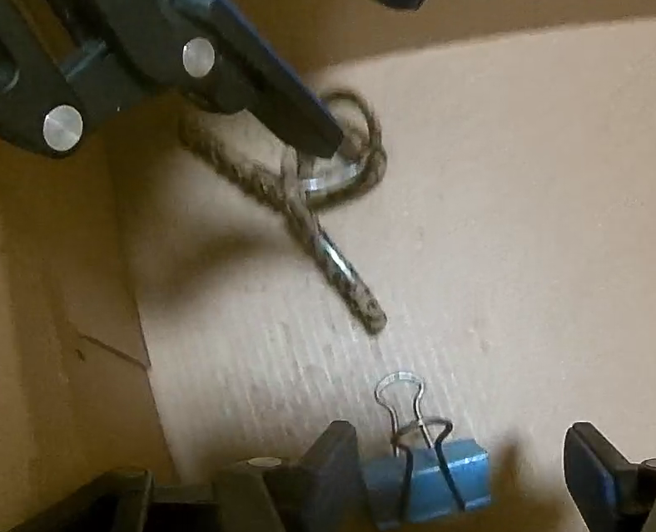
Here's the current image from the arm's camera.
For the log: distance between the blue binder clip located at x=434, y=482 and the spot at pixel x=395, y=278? About 7.2 cm.
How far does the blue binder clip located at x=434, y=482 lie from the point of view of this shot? It's about 17.1 cm away.
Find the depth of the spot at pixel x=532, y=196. It's roughly 22.1 cm from the lens.
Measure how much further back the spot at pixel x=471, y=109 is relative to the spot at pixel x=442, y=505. Depth difference is 6.1 cm.
